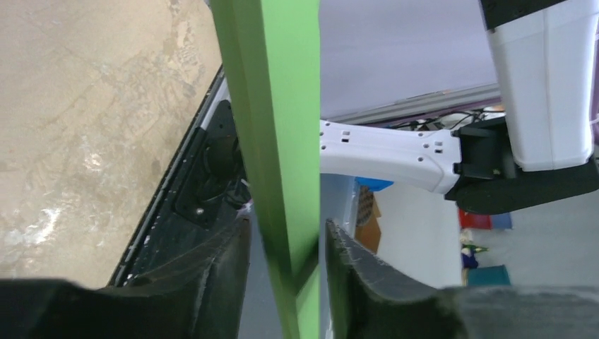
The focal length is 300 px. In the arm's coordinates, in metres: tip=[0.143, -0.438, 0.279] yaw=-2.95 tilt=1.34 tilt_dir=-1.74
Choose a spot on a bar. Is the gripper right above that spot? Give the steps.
Bar: pixel (275, 106)
Going straight down, the gripper lands at: (60, 240)
Gap right in the picture: about -0.065 m, ignoring height (the point only appears right of the landing spot because of the viewpoint)
Gap up in the picture: about 0.019 m
Picture right, in the arm's axes = (cos(yaw), sin(yaw)) = (cos(-2.95), sin(-2.95)) = (-0.982, -0.190)
Picture up, in the arm's axes = (-sin(yaw), cos(yaw)) = (0.190, -0.982)
Move = gap right * picture right + gap up * picture up = -0.065 * (-0.982, -0.190) + 0.019 * (0.190, -0.982) = (0.067, -0.006) m
Target = tip + move = (0.143, -0.438) + (0.067, -0.006) = (0.210, -0.444) m
Distance to move = sqrt(0.067^2 + (-0.006)^2) = 0.067 m
Lined up (within 0.02 m)? 0.067 >= 0.02, so no
